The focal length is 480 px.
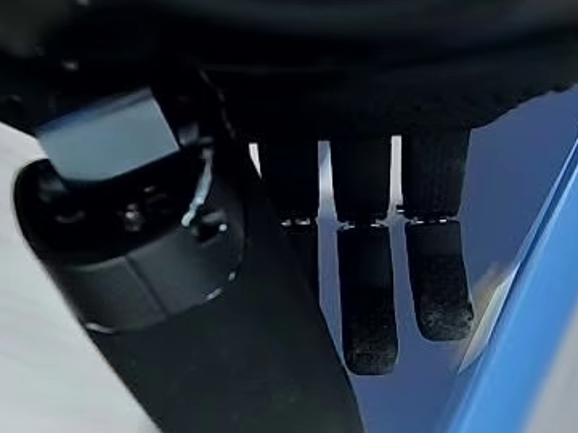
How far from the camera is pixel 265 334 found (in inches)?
2.59

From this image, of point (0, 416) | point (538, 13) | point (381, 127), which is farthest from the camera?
point (0, 416)

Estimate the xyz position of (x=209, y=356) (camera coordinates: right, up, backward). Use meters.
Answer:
(-0.011, -0.019, -0.064)

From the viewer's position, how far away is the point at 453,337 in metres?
0.130

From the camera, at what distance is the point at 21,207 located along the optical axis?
0.202 feet

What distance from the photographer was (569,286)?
191mm

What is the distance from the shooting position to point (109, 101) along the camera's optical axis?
0.057 meters

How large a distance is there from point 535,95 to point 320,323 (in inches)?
1.71

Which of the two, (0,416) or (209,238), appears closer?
(209,238)

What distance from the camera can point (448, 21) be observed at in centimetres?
5.2

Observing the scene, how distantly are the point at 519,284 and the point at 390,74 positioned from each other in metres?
0.151

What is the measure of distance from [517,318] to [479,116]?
0.443 ft

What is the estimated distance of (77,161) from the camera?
59 millimetres

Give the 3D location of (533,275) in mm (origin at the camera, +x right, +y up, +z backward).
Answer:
(93, -23, -184)

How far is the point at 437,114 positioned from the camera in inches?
2.87

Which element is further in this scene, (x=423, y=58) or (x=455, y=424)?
(x=455, y=424)

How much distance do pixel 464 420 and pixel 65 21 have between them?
0.184m

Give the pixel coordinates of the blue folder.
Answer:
[500,393]
